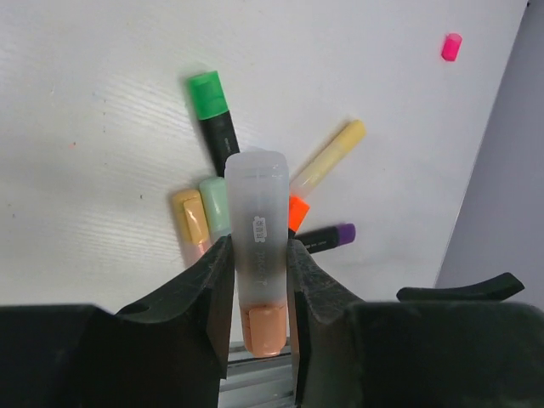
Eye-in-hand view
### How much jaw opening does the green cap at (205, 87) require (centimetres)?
2.3

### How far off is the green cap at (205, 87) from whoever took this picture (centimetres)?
25.4

